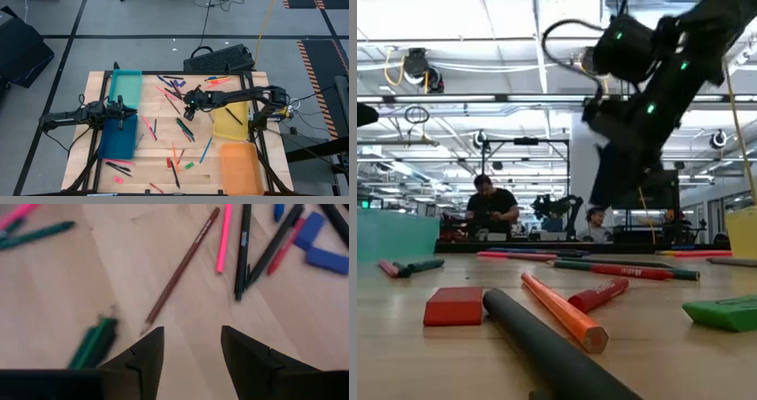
What distance is the brown pencil at (181, 269) from the robot's fingertips? Round it. Answer: 10 cm
